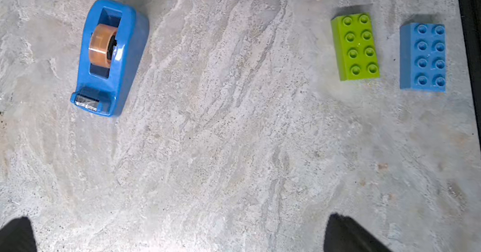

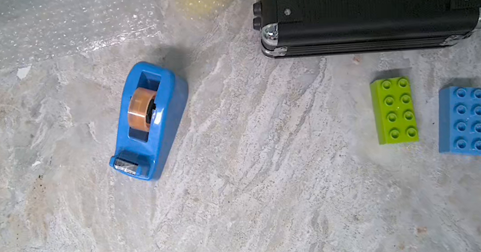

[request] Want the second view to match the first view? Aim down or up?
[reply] Down.
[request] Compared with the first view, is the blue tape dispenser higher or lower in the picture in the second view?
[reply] Lower.
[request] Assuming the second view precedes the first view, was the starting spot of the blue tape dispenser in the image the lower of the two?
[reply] Yes.
